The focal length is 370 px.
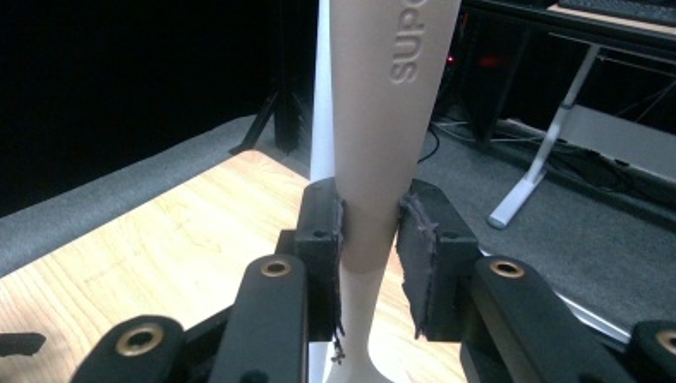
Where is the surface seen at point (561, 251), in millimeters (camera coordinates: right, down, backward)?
(847, 228, -1416)

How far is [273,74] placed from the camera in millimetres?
1503

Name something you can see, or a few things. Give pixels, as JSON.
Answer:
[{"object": "pole", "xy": [323, 91]}]

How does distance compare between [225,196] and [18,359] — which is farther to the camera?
[225,196]

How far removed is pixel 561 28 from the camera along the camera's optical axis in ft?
2.838

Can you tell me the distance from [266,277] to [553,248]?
63.12 inches

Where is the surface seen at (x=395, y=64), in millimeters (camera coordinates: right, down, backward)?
(11, -23, -69)

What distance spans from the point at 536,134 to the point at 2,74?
2223mm

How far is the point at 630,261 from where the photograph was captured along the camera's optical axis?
1.397 meters

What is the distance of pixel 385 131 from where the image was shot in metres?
0.078

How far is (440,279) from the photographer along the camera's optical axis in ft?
0.251

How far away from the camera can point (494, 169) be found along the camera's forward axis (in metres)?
1.807

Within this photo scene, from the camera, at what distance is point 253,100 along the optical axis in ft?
5.357

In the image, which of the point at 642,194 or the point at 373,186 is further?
the point at 642,194

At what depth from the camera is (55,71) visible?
1.028m

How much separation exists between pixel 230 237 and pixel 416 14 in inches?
19.53

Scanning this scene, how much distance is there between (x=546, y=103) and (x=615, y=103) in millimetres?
376

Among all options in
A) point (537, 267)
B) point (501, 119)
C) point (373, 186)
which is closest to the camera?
point (373, 186)
